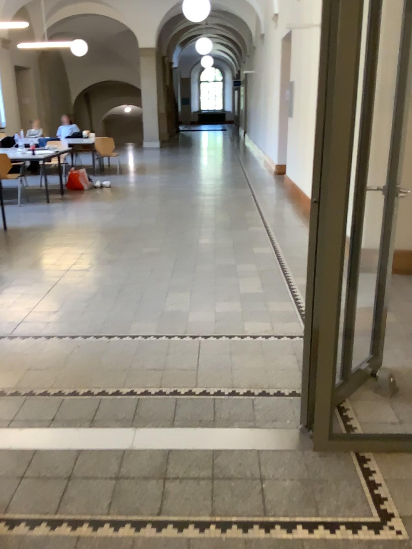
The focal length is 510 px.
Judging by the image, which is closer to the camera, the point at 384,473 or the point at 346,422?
the point at 384,473

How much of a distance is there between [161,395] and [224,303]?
1.38 meters

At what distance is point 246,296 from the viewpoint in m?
4.14

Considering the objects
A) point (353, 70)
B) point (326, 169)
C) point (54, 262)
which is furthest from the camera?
point (54, 262)

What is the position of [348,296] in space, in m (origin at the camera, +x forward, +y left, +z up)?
(2.23, -0.62, -0.09)

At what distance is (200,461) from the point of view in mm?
2257

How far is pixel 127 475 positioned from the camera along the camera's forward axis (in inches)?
85.6

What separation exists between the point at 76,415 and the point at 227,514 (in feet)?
3.21

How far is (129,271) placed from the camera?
15.5 ft

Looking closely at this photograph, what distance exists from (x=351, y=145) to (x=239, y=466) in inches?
55.2

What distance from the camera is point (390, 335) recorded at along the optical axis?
2.79 m

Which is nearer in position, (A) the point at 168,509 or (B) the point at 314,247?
(A) the point at 168,509

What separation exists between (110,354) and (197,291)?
1.22 m

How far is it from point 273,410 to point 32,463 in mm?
1162

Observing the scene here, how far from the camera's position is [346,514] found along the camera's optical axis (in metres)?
1.96

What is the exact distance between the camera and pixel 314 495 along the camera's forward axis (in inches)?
81.1

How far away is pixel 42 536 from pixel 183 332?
1.80 metres

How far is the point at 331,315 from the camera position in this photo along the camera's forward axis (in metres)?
2.22

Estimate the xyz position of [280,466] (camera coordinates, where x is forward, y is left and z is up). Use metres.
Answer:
(2.22, -0.32, -0.82)

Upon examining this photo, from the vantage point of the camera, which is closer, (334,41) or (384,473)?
(334,41)

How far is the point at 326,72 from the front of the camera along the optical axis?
1.94m

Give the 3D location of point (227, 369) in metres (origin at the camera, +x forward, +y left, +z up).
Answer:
(3.04, -0.12, -0.56)

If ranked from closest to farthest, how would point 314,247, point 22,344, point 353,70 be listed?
point 353,70 < point 314,247 < point 22,344
